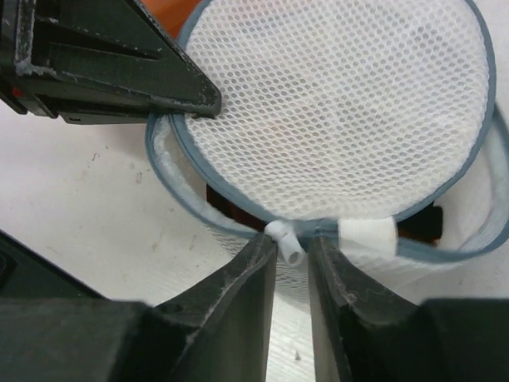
fingertips to the laundry bag @ <353, 151>: 5.5 cm.
